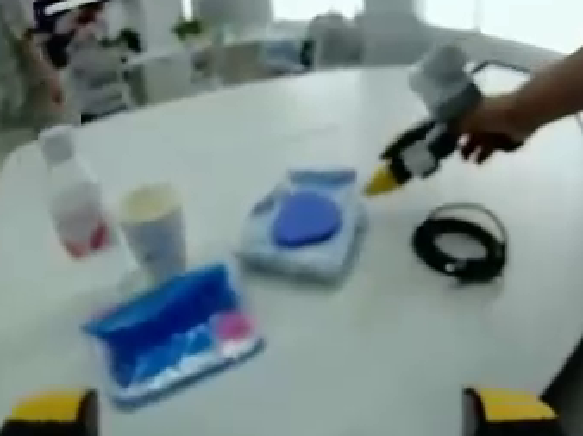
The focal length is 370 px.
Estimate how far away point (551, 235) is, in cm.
37.1
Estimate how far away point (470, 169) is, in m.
0.529
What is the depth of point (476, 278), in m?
0.321
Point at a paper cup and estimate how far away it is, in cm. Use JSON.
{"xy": [150, 216], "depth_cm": 31.3}
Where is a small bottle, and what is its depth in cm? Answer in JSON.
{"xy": [75, 193], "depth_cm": 27.1}
